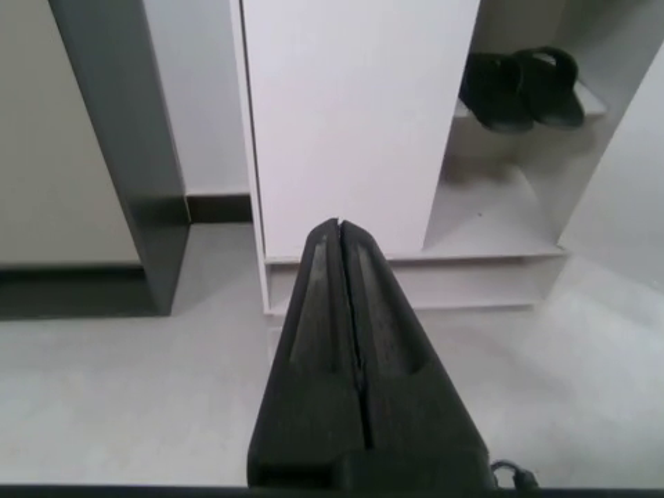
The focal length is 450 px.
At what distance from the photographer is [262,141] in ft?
1.815

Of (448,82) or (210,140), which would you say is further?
(210,140)

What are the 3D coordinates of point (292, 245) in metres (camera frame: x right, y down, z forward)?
(-0.060, -0.004, 0.676)

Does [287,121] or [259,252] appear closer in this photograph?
[287,121]

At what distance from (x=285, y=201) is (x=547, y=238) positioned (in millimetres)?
425

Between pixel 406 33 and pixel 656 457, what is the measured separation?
659mm

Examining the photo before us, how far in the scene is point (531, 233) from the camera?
0.761 metres

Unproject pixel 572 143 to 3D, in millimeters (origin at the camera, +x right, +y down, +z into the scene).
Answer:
(357, -158, 711)

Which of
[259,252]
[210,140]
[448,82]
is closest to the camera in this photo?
[448,82]

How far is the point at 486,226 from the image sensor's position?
0.771m

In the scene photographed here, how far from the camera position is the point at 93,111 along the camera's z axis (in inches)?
20.04

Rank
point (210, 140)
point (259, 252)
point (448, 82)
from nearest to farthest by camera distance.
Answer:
1. point (448, 82)
2. point (259, 252)
3. point (210, 140)

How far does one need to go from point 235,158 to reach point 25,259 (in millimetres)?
398

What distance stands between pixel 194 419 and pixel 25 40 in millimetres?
525

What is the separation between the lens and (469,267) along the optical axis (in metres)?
0.843

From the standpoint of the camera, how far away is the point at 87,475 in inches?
23.76

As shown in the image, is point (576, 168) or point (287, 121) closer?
point (287, 121)

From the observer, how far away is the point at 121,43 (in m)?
0.586

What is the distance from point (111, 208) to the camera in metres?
0.599

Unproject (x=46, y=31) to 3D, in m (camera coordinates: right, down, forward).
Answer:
(-0.288, -0.219, 0.443)

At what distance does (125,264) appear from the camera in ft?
2.218

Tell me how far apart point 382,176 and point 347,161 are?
54 mm

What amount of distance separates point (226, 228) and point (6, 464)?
53.5 cm
